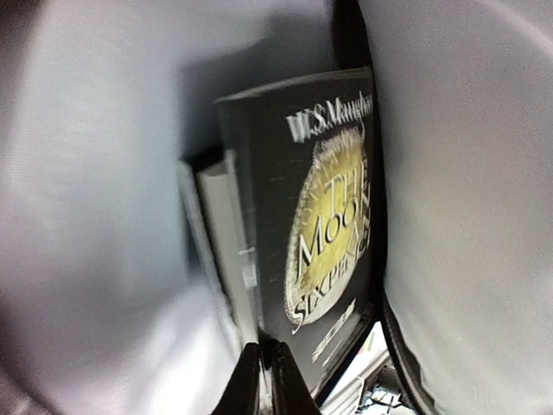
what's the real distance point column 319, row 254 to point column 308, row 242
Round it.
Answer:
1 cm
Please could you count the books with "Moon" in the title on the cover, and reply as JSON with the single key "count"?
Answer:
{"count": 1}
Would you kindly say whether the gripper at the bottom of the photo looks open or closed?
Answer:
It looks closed, or nearly so.
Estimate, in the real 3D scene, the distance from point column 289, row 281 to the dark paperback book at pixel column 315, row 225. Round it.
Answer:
2 cm
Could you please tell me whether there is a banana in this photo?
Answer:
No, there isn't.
